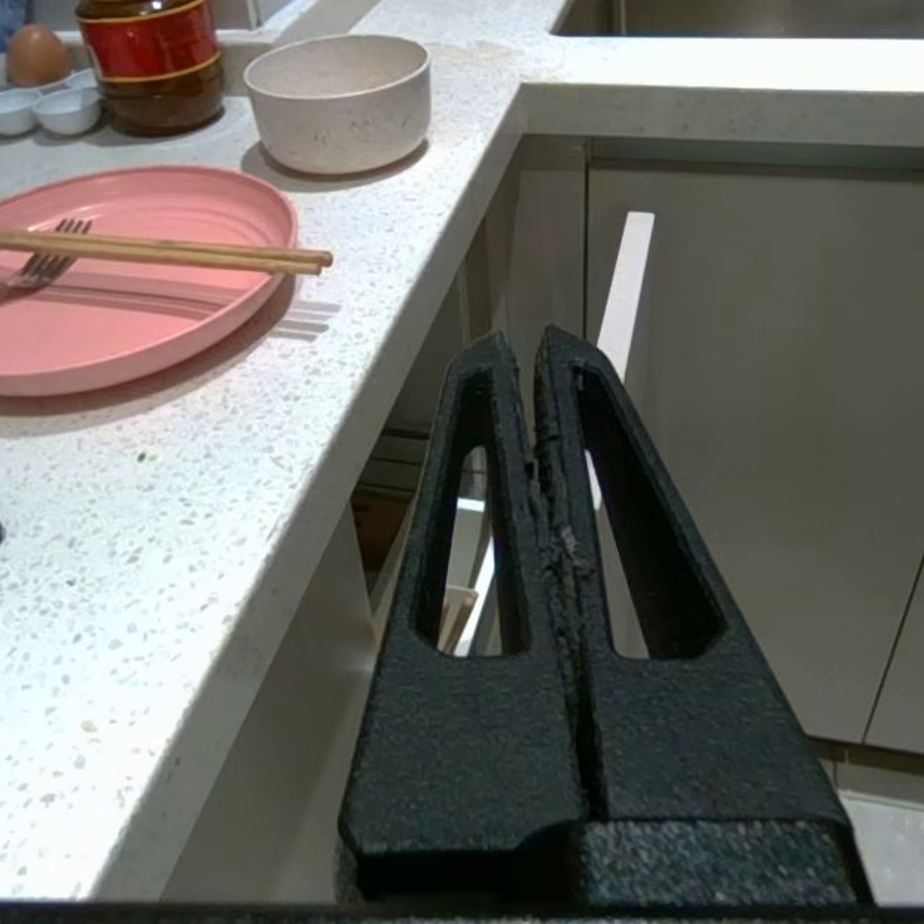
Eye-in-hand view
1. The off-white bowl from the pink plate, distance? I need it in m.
0.177 metres
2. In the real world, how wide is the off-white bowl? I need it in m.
0.107 metres
